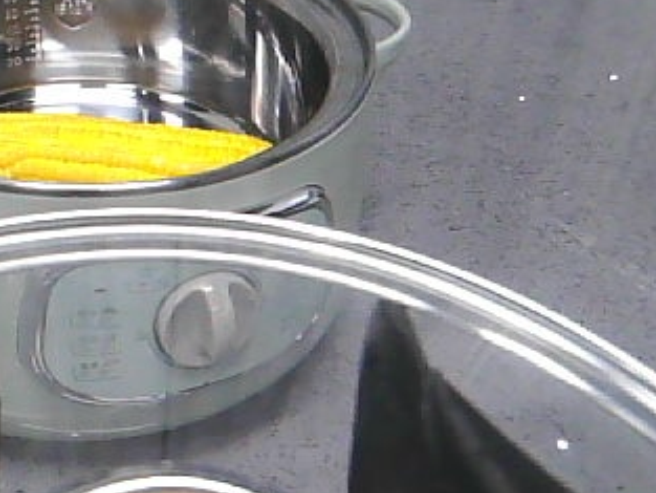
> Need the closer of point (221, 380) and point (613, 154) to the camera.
point (221, 380)
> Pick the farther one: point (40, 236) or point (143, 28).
point (143, 28)
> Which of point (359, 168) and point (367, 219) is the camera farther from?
point (367, 219)
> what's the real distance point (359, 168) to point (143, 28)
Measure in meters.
about 0.171 m
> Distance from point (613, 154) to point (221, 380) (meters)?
about 0.344 m
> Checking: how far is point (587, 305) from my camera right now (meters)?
about 0.524 m
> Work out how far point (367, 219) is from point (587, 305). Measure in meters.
about 0.116 m
